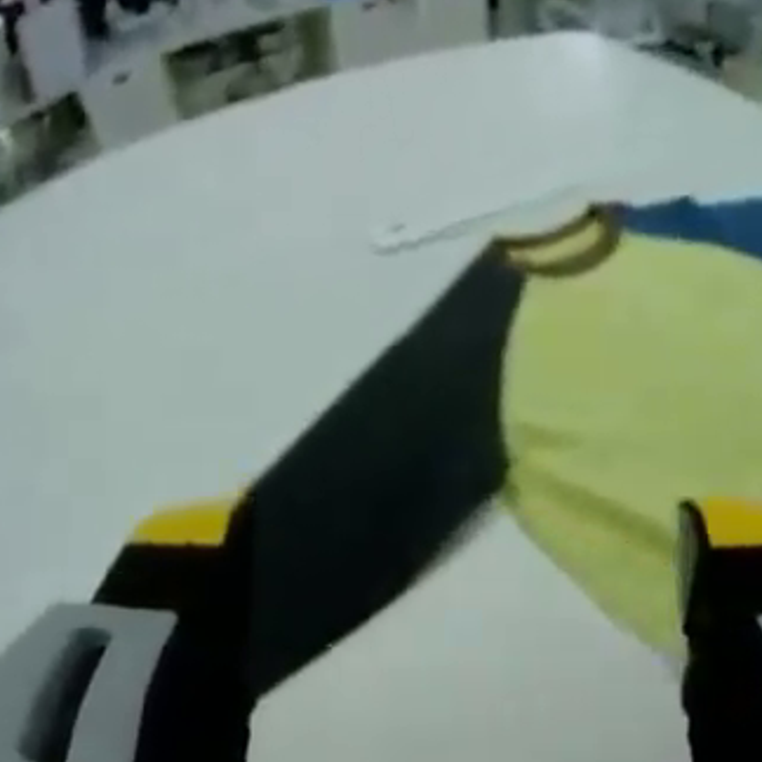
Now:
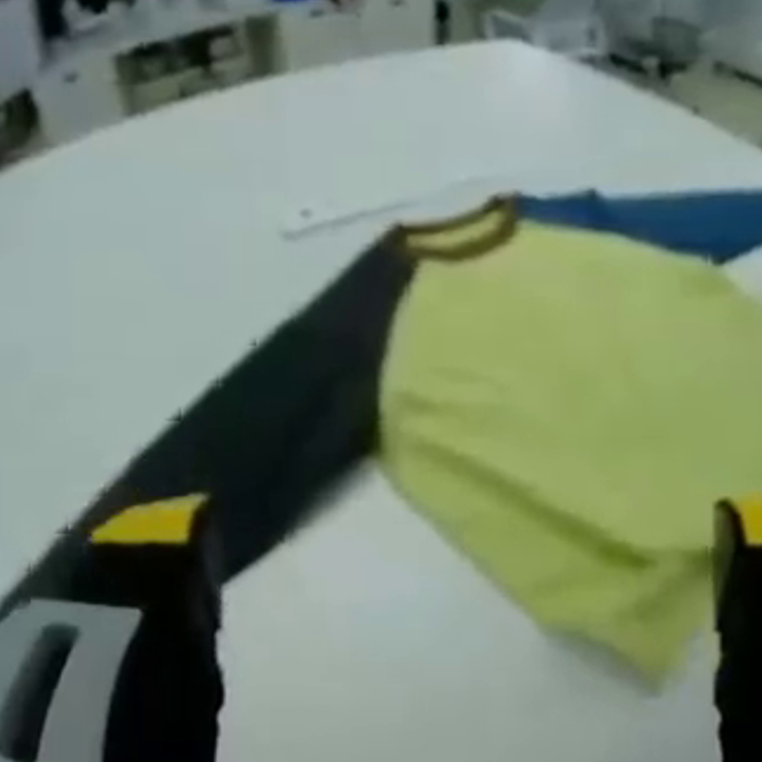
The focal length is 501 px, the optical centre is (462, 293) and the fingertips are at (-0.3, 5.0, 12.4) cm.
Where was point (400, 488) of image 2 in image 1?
[526, 526]
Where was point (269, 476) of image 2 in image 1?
[390, 514]
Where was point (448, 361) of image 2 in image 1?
[561, 386]
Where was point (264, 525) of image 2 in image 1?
[391, 569]
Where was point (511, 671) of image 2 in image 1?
[636, 705]
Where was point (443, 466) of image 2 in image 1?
[566, 501]
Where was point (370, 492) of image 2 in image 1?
[497, 532]
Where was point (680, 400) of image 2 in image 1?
out of view
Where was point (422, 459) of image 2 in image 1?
[545, 495]
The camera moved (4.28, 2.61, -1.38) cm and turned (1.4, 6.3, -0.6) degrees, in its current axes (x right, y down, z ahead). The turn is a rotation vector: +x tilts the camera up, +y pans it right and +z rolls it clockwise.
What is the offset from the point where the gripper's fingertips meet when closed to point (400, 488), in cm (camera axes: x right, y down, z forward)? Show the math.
Same point in image 1: (526, 526)
Lens distortion: too large to triangulate
Depth by eye ≈ 28.0 cm
Right of the camera ≈ -3.7 cm
Down from the camera ≈ 11.5 cm
Offset = (right, down, depth) − fingertips = (-3.7, 11.5, 28.0) − (-0.3, 5.0, 12.4) = (-3.4, 6.5, 15.6) cm
Between the fingers? no
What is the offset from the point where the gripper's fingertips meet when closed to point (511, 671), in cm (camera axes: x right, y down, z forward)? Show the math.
Same point in image 1: (636, 705)
Lens distortion: too large to triangulate
Depth by eye ≈ 19.7 cm
Right of the camera ≈ 2.4 cm
Down from the camera ≈ 18.9 cm
Offset = (right, down, depth) − fingertips = (2.4, 18.9, 19.7) − (-0.3, 5.0, 12.4) = (2.7, 13.9, 7.3) cm
Between the fingers? no
